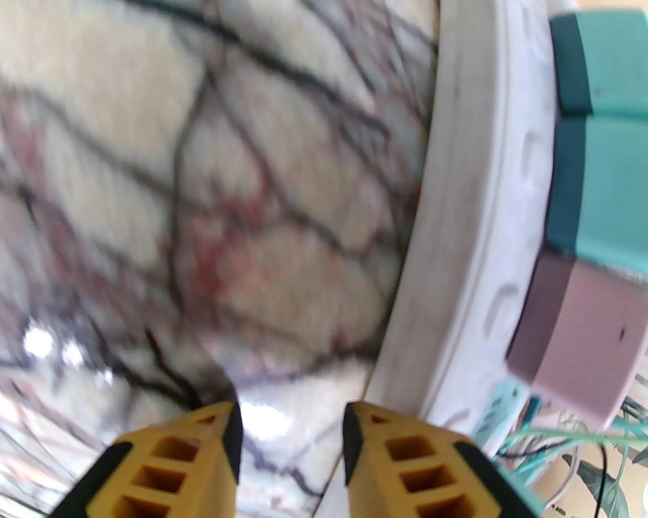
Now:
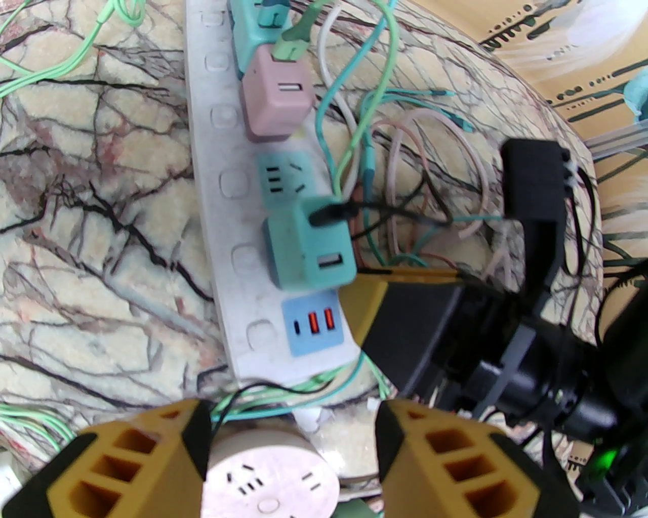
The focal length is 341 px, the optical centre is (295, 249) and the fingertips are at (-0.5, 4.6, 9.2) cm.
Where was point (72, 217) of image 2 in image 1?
[103, 388]
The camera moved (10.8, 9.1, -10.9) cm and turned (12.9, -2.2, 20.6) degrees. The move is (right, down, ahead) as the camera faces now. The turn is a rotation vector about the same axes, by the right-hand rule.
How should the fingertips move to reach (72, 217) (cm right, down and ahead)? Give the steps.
Match in image 1: (103, 388)
Lens distortion: too large to triangulate
Estimated depth ≈ 17.5 cm
Right of the camera ≈ -13.9 cm
Down from the camera ≈ -2.0 cm
Offset = (right, down, depth) - fingertips = (-13.9, -2.0, 17.5) - (-0.5, 4.6, 9.2) = (-13.4, -6.6, 8.3) cm
If I closed now, would that point be between the fingertips? no
